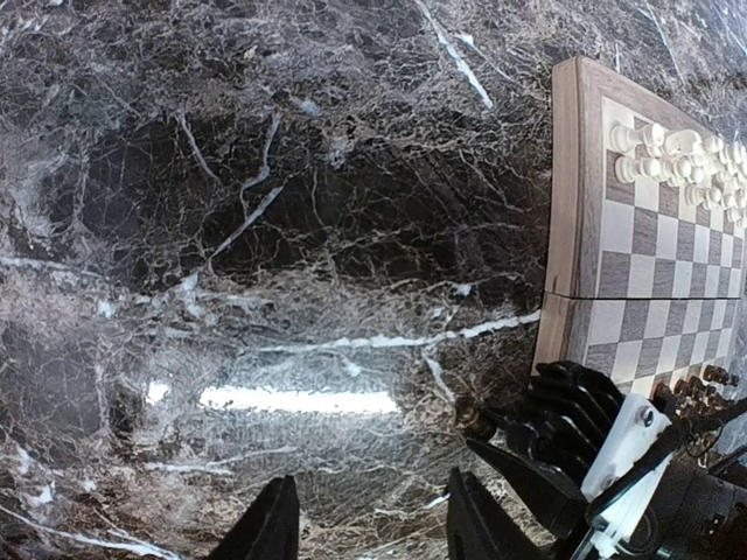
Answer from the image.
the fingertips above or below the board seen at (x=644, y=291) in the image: below
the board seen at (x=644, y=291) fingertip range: 229 millimeters
